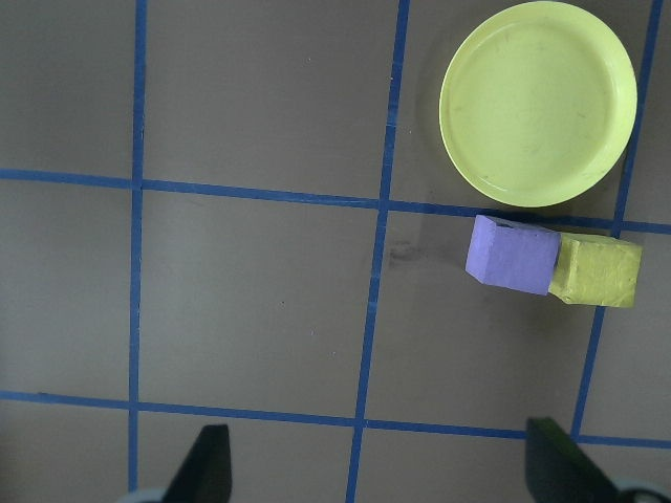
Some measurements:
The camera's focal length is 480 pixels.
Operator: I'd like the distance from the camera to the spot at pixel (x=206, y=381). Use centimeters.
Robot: Looks like 52.0 cm.
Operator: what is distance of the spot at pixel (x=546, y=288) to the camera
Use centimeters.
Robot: About 44.2 cm from the camera.
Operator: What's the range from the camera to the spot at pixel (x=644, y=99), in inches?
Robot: Its depth is about 18.4 in.
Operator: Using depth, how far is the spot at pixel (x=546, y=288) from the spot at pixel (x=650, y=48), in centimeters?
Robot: 25.2 cm
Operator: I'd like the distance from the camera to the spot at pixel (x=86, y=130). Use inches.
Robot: 18.4 in or so.
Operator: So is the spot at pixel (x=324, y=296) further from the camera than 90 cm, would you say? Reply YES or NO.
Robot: NO
